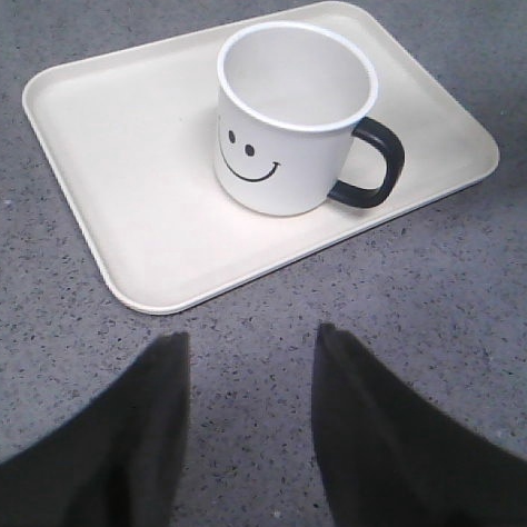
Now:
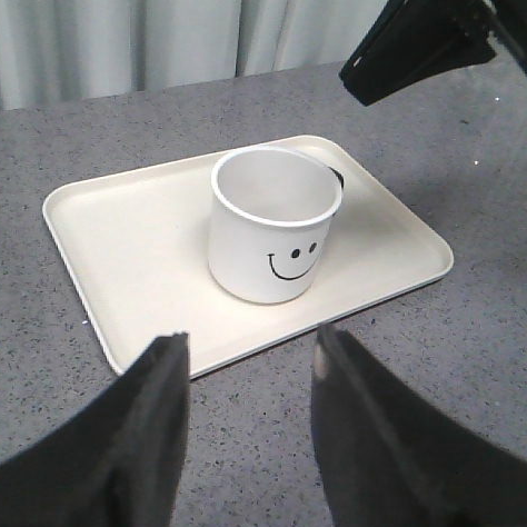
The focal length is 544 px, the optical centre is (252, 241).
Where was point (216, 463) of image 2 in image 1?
[228, 394]
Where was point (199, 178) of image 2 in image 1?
[205, 58]
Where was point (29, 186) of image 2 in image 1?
[5, 69]
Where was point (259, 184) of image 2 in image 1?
[275, 69]
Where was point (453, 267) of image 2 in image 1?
[497, 166]
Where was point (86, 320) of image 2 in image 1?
[79, 234]
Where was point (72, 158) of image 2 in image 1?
[54, 33]
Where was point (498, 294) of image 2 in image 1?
out of view
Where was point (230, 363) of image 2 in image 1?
[243, 284]
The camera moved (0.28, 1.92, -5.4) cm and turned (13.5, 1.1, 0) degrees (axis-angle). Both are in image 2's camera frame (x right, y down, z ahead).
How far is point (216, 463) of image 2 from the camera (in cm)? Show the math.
In image 1: (228, 394)
Lens distortion: small
Corrected for the turn = (228, 394) rotated by (-13.5, -1.1, 0) degrees = (214, 545)
Shift in y = 545 - 463 = 82 px
Pixels from centre = 545 - 241 = 304 px
Depth = (focal length · move down - pixels from centre · move ahead) / shift = (544 · 1.92 - 304 · (-5.4)) / 82 = (1044.48 - (-1641.6)) / 82 = 2686.08 / 82 = 32.8 cm
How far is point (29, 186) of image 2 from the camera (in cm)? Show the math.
In image 1: (5, 69)
Lens distortion: small
Corrected for the turn = (5, 69) rotated by (-13.5, -1.1, 0) degrees = (4, 202)
Shift in x = 4 - 29 = -25 px
Pixels from centre = 4 - 252 = -248 px
Depth = (focal length · move right - pixels from centre · move ahead) / shift = (544 · 0.28 - (-248) · (-5.4)) / (-25) = (152.32 - 1339.2) / (-25) = -1186.88 / (-25) = 47.5 cm
